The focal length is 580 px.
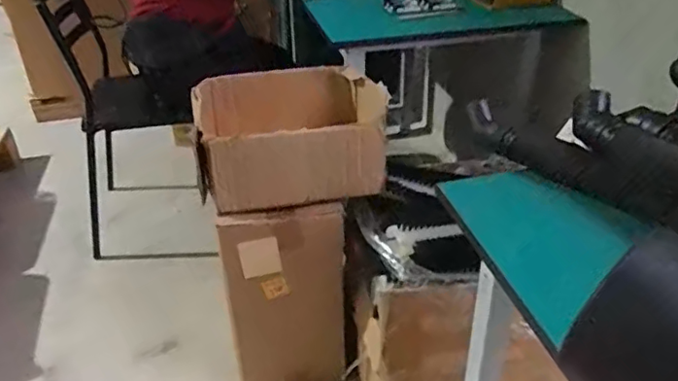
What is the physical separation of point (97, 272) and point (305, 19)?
1147 millimetres

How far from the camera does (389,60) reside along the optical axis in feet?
7.989

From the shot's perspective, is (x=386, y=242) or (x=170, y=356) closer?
(x=386, y=242)

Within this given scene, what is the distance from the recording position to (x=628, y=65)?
1.193 meters

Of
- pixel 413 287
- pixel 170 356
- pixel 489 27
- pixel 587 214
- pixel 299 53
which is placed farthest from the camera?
pixel 299 53

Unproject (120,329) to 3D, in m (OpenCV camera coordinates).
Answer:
(-0.616, 0.391, 1.650)

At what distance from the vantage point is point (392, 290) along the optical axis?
1.069m

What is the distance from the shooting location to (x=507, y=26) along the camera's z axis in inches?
52.94

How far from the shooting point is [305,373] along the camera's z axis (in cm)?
144.3

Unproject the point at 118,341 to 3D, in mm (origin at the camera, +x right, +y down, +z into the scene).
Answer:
(-607, 417, 1610)

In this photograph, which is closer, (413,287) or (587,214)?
(587,214)

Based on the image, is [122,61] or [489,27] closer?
[489,27]

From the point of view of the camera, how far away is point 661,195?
2.229ft

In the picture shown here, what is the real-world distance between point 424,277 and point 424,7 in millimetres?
769

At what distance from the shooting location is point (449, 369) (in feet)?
3.540

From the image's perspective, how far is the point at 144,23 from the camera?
1.832 metres

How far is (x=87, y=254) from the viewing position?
2.047 m

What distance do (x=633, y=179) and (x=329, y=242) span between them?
67.2 cm

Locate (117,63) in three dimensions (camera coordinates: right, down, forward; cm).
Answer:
(-73.2, -41.8, 192.4)

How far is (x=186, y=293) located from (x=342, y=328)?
1.842 ft

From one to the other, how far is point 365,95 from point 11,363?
1.247 metres

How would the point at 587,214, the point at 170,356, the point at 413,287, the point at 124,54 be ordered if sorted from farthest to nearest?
the point at 124,54 > the point at 170,356 > the point at 413,287 > the point at 587,214

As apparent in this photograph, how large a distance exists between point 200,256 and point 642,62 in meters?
1.342
